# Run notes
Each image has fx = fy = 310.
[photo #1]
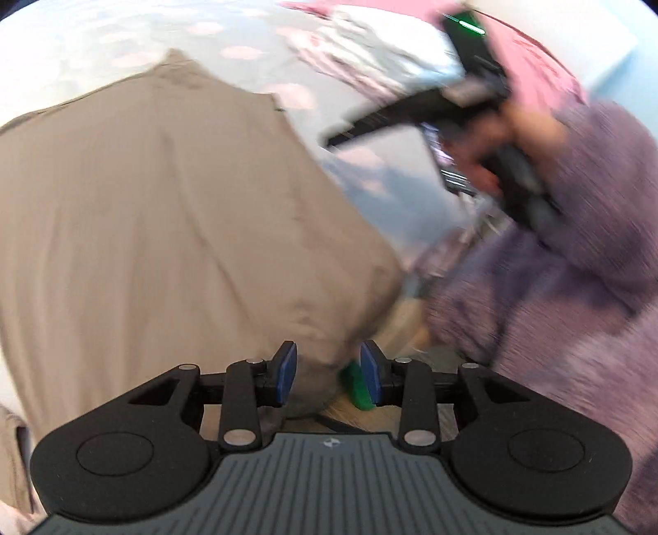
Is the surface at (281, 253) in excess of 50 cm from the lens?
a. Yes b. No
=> b
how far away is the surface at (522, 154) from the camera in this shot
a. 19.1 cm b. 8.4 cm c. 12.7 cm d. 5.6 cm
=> a
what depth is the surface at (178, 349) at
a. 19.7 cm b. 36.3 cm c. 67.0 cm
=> a
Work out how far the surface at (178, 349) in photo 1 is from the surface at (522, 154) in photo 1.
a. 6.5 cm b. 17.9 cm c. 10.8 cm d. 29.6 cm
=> d
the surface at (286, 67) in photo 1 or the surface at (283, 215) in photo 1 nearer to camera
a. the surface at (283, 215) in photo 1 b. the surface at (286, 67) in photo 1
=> a
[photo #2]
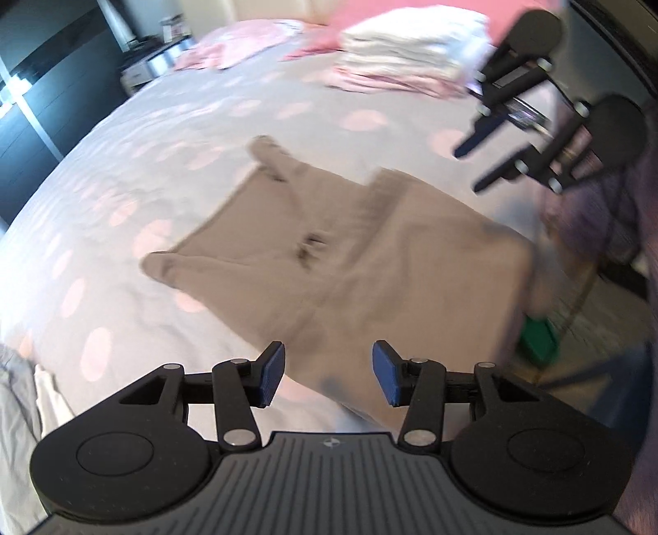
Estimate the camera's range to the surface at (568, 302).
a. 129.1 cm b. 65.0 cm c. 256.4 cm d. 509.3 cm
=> b
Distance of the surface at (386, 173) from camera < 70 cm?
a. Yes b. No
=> a
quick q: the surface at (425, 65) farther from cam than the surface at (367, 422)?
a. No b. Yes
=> b
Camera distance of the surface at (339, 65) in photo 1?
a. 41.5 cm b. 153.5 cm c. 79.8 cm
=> a
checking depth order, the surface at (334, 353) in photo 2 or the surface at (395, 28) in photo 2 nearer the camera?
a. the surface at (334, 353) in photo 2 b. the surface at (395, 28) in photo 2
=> a
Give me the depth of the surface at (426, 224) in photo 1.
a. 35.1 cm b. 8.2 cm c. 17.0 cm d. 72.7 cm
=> a
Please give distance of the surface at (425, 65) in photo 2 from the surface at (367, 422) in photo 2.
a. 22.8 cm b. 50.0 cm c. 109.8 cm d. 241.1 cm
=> b
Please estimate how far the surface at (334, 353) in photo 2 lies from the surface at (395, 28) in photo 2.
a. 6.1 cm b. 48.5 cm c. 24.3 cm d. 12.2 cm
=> b
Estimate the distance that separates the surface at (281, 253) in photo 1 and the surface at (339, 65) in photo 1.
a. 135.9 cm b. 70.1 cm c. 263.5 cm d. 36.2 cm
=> d
